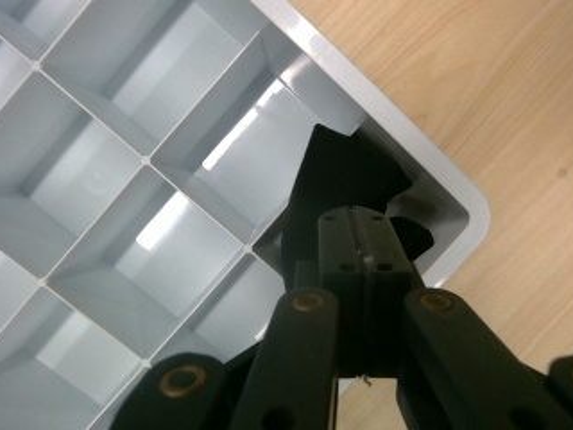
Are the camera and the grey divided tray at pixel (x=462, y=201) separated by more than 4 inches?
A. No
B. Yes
B
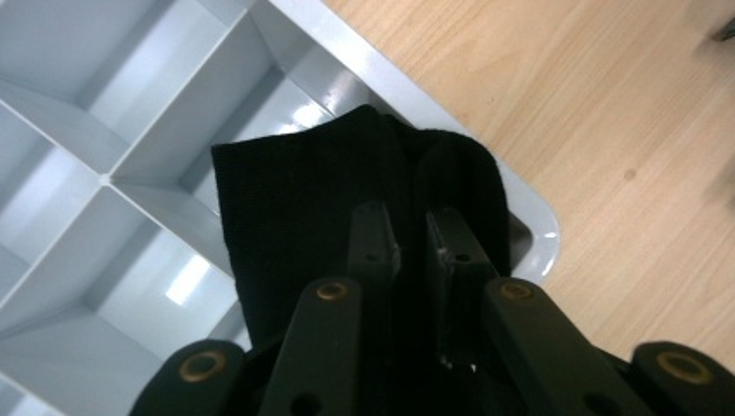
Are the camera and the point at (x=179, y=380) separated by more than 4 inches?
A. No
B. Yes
A
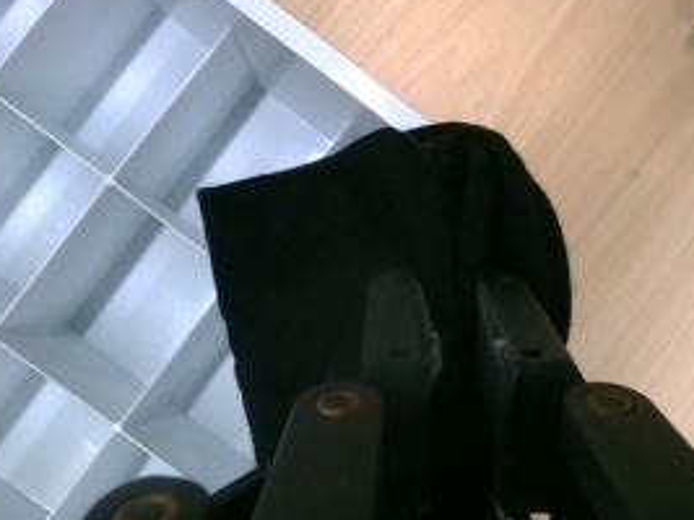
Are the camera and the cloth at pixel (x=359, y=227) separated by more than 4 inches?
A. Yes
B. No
A
